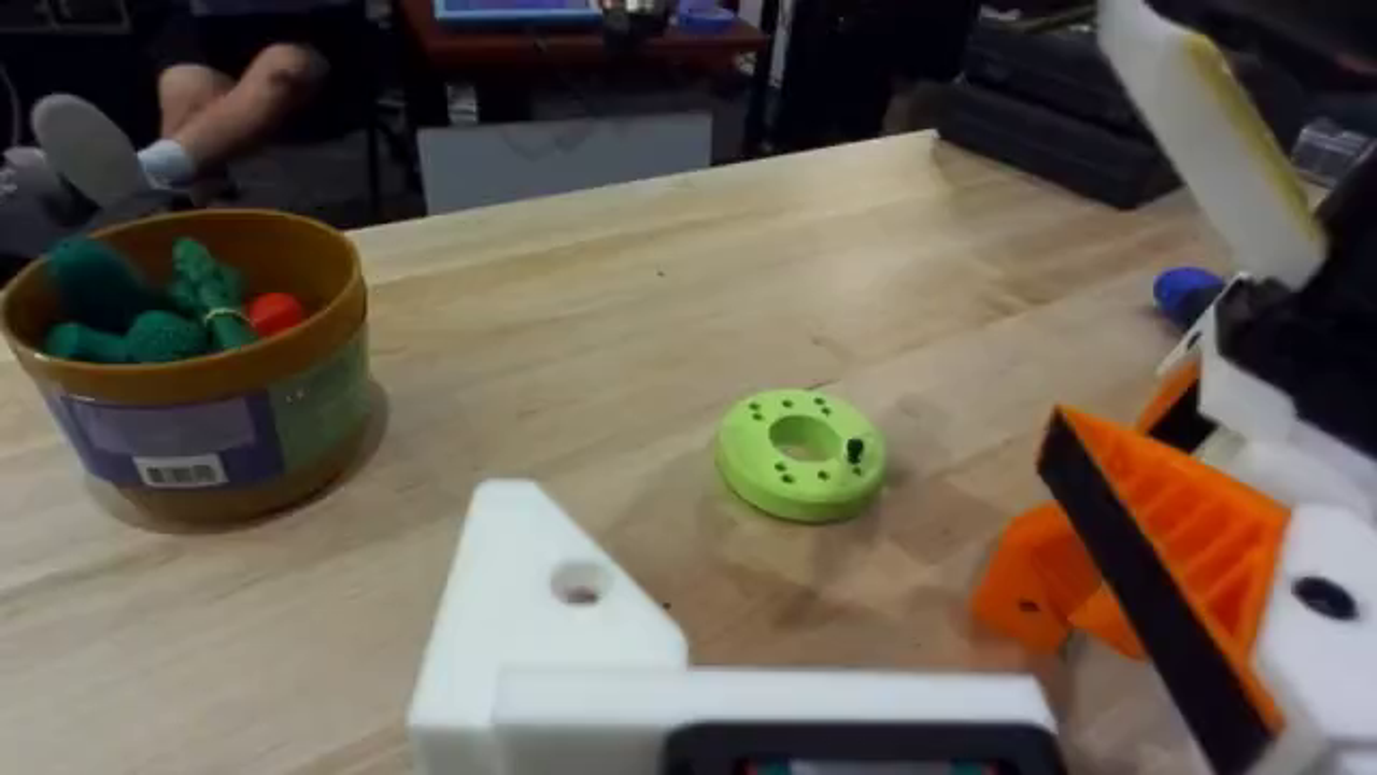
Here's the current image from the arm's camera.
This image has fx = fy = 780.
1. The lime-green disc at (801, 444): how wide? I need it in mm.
Approximately 85 millimetres
